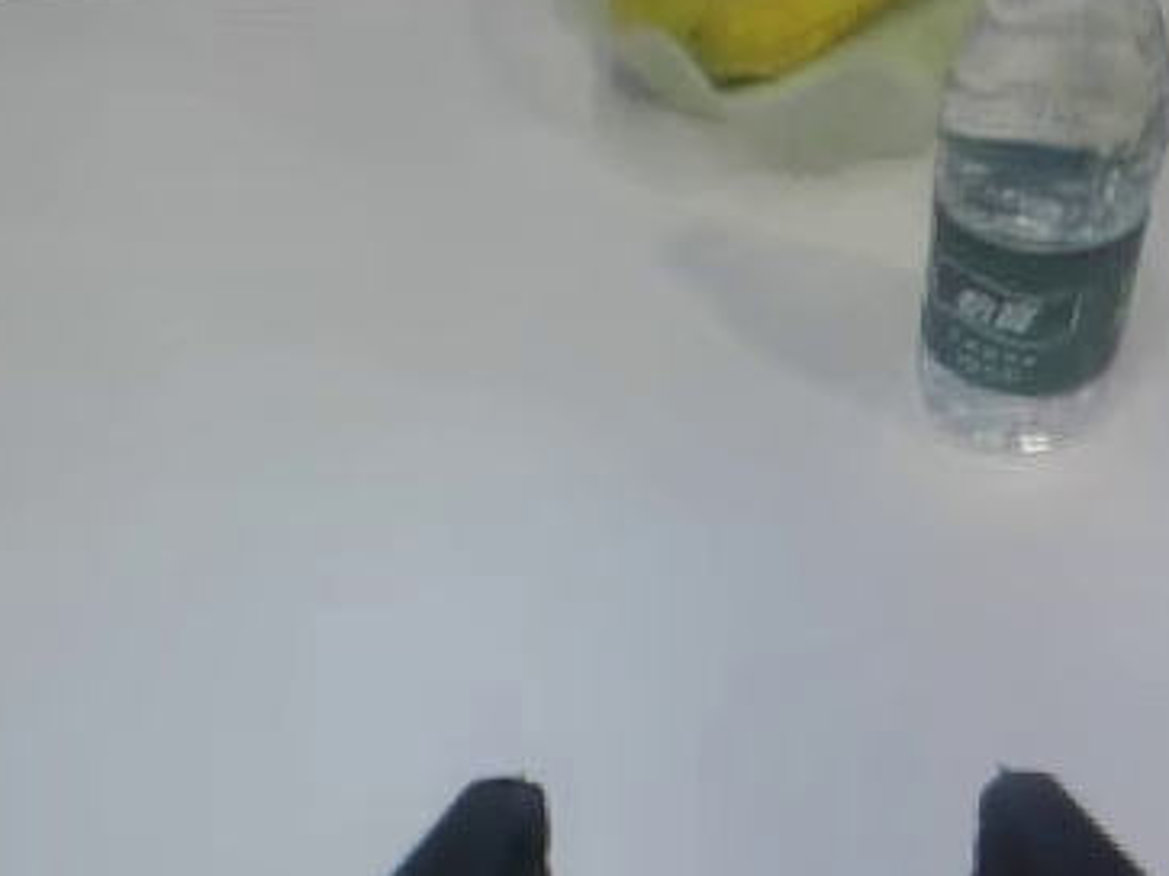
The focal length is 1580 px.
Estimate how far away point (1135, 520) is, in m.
0.453
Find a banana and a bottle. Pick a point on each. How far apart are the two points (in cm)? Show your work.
Banana: at (774, 17), depth ≈ 58.4 cm
Bottle: at (1054, 140), depth ≈ 39.3 cm
Difference across the image ≈ 10.7 cm
Depth difference = 58.4 − 39.3 = 19.1 cm
Total distance = √(difference across the image² + depth difference²) = √(10.7² + 19.1²) = 21.9 cm
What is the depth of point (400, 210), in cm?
55.5
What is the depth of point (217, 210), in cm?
55.6
